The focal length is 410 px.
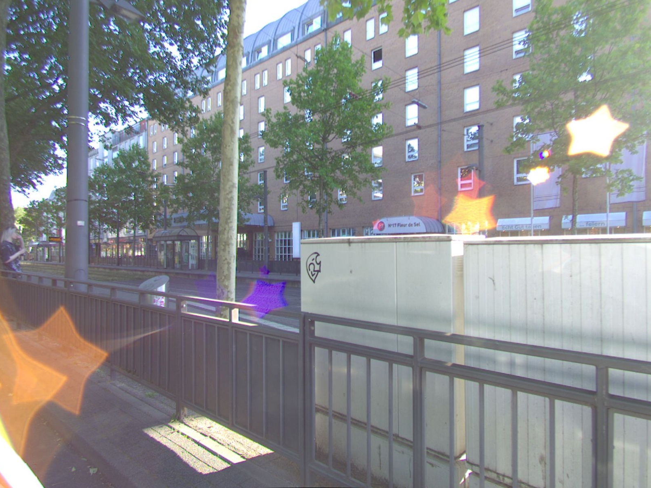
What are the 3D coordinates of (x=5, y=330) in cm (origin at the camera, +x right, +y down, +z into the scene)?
(-560, 147, 699)

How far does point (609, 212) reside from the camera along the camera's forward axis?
2365 centimetres

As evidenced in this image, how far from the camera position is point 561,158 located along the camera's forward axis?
14.6 m

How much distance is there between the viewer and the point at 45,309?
577cm

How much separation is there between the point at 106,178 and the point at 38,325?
4433 centimetres

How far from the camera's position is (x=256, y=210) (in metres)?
45.7

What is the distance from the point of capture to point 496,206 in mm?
27854

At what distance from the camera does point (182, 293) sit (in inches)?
637

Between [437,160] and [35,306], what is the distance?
28828mm

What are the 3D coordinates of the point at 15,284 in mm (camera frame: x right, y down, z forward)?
(-5398, 681, 6961)

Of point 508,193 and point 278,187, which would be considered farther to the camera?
point 278,187

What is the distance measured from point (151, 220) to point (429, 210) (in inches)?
990

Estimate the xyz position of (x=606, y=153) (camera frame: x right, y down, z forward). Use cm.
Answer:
(781, -246, 1146)

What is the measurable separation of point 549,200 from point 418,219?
898 cm

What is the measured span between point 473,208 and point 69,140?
1081 inches

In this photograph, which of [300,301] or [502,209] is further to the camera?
[502,209]

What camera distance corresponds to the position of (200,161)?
26.6m

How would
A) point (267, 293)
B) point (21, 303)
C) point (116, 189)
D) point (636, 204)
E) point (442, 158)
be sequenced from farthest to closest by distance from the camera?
1. point (116, 189)
2. point (442, 158)
3. point (636, 204)
4. point (267, 293)
5. point (21, 303)

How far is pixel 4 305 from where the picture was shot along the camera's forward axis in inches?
299

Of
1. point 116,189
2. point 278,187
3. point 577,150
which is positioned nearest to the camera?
point 577,150

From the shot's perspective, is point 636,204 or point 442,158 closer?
point 636,204

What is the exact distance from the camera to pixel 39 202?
223 ft

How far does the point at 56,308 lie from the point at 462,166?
28.5 metres
